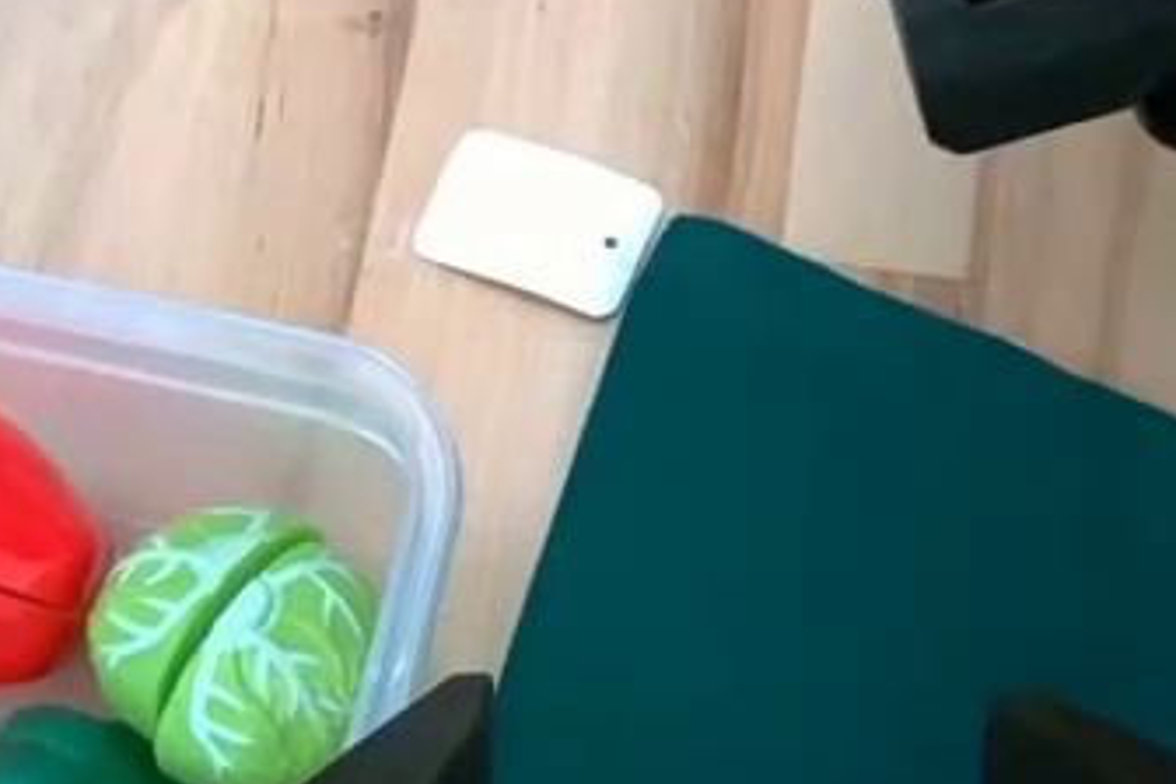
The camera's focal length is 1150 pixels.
- Centring the dark teal cloth @ <1020, 600> horizontally in the frame: does it need to travel right or left?
- Left.
- Looking at this image, is the small white block @ <540, 222> placed to the right or the left of the dark teal cloth @ <1020, 600>?
- Left.
- With respect to the picture, does the small white block @ <540, 222> head down or up to reach the dark teal cloth @ <1020, 600>?
- Down.
